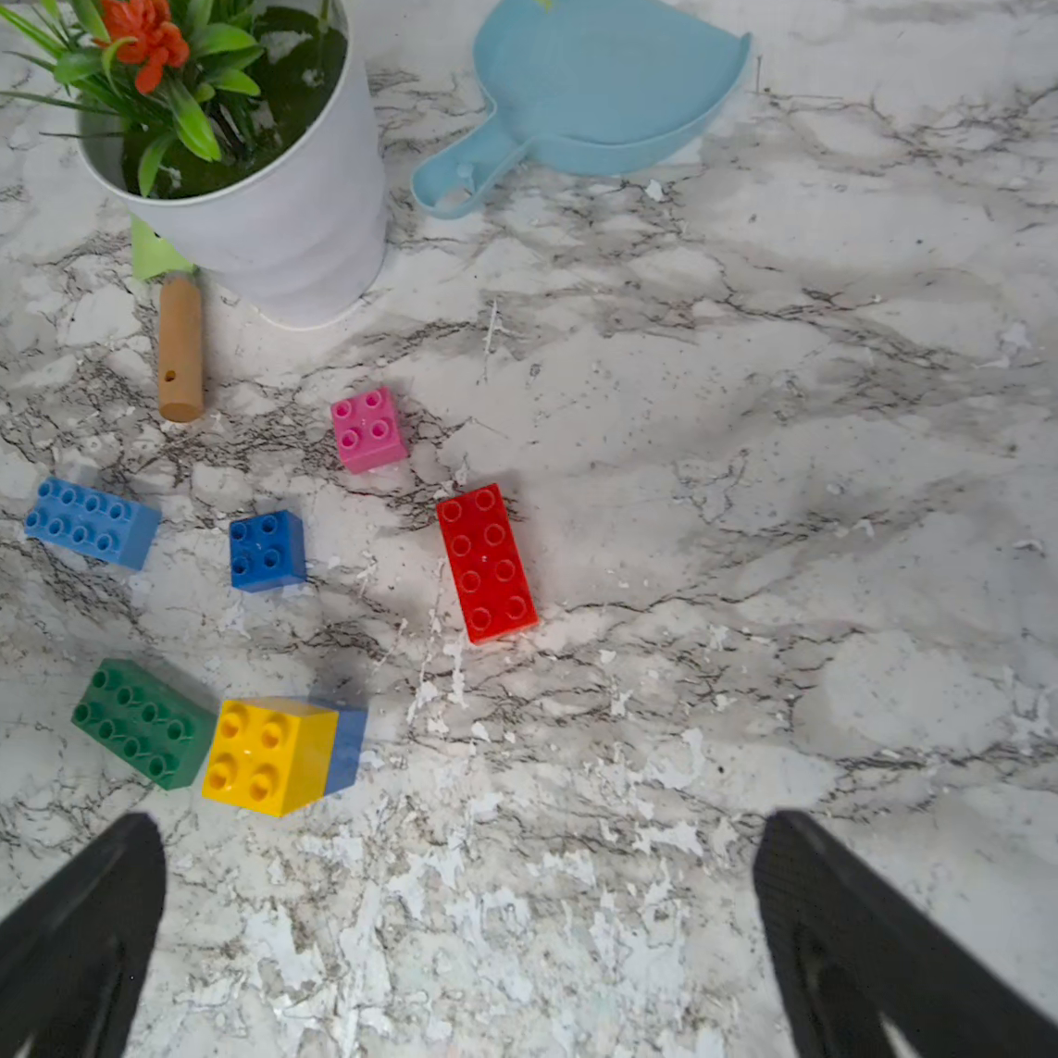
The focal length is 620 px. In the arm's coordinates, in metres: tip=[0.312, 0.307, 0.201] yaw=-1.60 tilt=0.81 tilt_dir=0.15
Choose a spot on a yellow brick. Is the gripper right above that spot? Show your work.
Yellow brick: at (275, 736)
Spot straight below the gripper: (525, 774)
Offset right in the picture ≈ -0.082 m
Offset up in the picture ≈ 0.015 m
Picture right, in the arm's axes = (cos(yaw), sin(yaw)) = (cos(-1.60), sin(-1.60)) = (-0.029, -1.000)
Picture up, in the arm's axes = (-sin(yaw), cos(yaw)) = (1.000, -0.029)
Move = offset right · picture right + offset up · picture up = -0.082 · (-0.029, -1.000) + 0.015 · (1.000, -0.029) = (0.017, 0.082) m
Goal = tip + move = (0.312, 0.307) + (0.017, 0.082) = (0.329, 0.389) m
Length of the move = √(0.017² + 0.082²) = 0.084 m
Lined up (within 0.02 m)? 0.084 ≥ 0.02, so no
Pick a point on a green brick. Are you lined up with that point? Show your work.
Green brick: at (133, 713)
Spot straight below the gripper: (525, 774)
Offset right in the picture ≈ -0.185 m
Offset up in the picture ≈ 0.023 m
Picture right, in the arm's axes = (cos(yaw), sin(yaw)) = (cos(-1.60), sin(-1.60)) = (-0.029, -1.000)
Picture up, in the arm's axes = (-sin(yaw), cos(yaw)) = (1.000, -0.029)
Move = offset right · picture right + offset up · picture up = -0.185 · (-0.029, -1.000) + 0.023 · (1.000, -0.029) = (0.028, 0.184) m
Goal = tip + move = (0.312, 0.307) + (0.028, 0.184) = (0.340, 0.491) m
Length of the move = √(0.028² + 0.184²) = 0.186 m
Lined up (within 0.02 m)? 0.186 ≥ 0.02, so no
